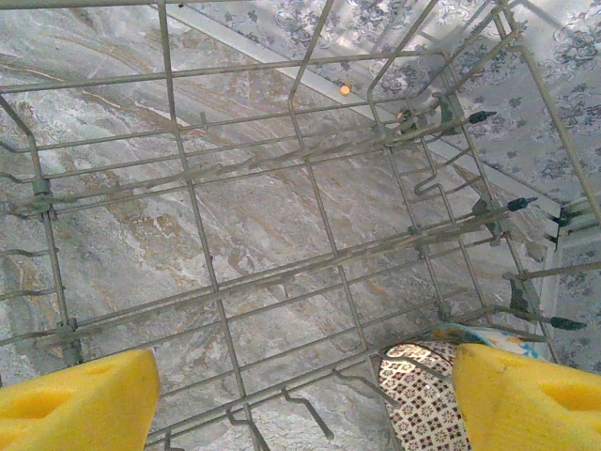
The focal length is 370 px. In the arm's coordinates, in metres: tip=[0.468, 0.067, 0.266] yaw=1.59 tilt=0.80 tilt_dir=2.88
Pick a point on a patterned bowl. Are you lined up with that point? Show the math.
Patterned bowl: pixel (423, 405)
Where the gripper would land if lowered straight down: (233, 354)
Error right in the picture ≈ 0.168 m
Error up in the picture ≈ -0.046 m
Picture right, in the arm's axes = (cos(yaw), sin(yaw)) = (cos(1.59), sin(1.59)) = (-0.019, 1.000)
Picture up, in the arm's axes = (-sin(yaw), cos(yaw)) = (-1.000, -0.019)
Move = error right · picture right + error up · picture up = 0.168 · (-0.019, 1.000) + (-0.046) · (-1.000, -0.019) = (0.043, 0.169) m
New position = tip + move = (0.468, 0.067) + (0.043, 0.169) = (0.511, 0.236) m
Length of the move = √(0.043² + 0.169²) = 0.174 m
Lined up (within 0.02 m)? 0.174 ≥ 0.02, so no
